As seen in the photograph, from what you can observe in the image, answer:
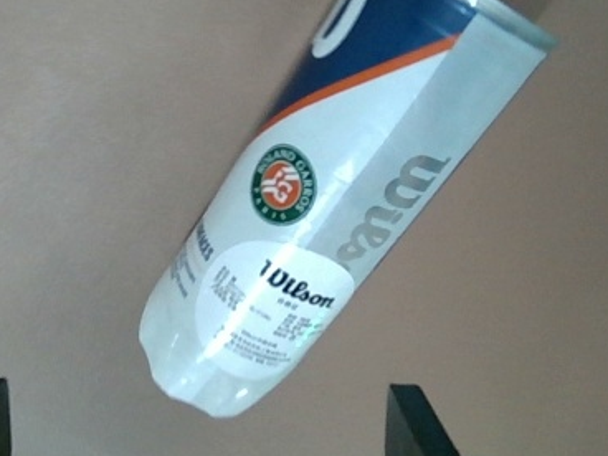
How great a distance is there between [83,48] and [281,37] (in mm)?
89

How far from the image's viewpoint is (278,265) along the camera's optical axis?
0.25 meters

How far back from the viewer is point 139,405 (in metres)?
0.39

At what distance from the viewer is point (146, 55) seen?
27.6 centimetres

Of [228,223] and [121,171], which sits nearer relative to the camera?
[228,223]

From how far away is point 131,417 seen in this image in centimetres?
39.0

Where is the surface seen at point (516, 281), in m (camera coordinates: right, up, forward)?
(0.108, -0.027, 0.343)

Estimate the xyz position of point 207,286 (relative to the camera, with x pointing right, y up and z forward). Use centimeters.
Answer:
(-4.0, -2.4, 26.2)

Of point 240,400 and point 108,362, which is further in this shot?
point 108,362

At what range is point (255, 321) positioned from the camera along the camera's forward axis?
261mm

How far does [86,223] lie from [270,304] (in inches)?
4.75

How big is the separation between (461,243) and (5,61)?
0.774 feet

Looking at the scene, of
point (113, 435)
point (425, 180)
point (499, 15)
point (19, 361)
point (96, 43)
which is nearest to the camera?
point (499, 15)

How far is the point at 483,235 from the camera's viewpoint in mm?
328

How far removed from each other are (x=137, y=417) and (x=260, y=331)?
16.9cm

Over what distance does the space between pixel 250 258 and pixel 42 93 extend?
0.13 metres

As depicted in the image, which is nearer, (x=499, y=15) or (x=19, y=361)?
(x=499, y=15)

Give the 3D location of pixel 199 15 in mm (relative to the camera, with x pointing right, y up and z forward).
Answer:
(-45, 92, 268)

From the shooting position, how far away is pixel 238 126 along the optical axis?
295mm

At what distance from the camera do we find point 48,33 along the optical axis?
27.0 centimetres

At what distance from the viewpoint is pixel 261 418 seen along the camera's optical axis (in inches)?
15.43

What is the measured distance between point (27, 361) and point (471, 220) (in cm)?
26.0

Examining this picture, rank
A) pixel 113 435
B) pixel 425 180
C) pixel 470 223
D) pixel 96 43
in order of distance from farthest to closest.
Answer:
pixel 113 435 → pixel 470 223 → pixel 96 43 → pixel 425 180
